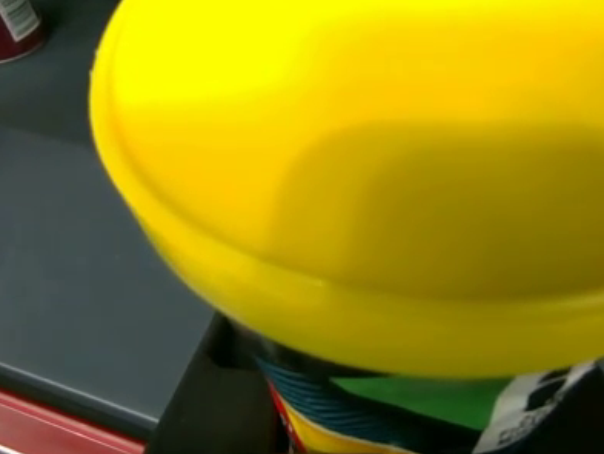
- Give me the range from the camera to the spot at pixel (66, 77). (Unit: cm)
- 36.5 cm
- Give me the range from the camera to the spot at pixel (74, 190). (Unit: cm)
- 30.3 cm
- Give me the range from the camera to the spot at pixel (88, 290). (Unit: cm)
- 26.3 cm
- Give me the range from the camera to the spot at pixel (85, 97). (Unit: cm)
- 35.2 cm
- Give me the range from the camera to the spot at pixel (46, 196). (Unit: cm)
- 30.0 cm
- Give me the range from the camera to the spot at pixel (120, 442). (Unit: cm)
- 22.1 cm
